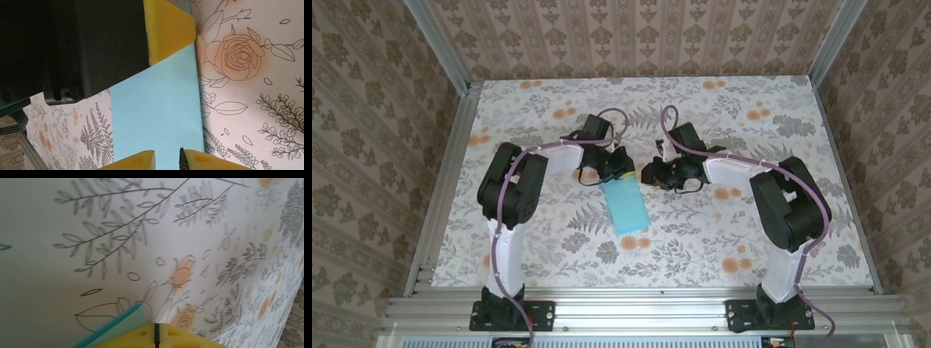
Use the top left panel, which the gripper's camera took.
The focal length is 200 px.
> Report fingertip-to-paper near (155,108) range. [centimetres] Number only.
7.2
